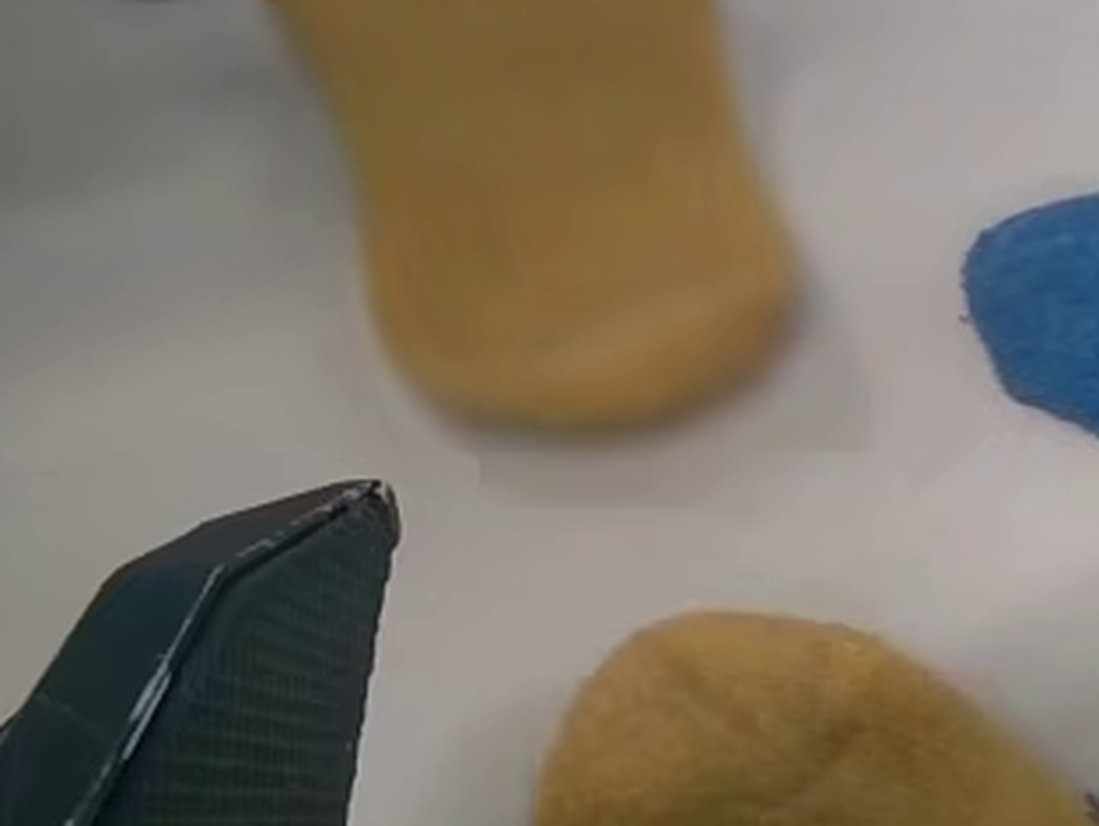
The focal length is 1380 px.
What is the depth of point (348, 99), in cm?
26.0
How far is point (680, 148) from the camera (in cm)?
26.3
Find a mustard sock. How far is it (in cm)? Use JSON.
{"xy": [575, 253], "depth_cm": 24.1}
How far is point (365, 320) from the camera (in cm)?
23.4
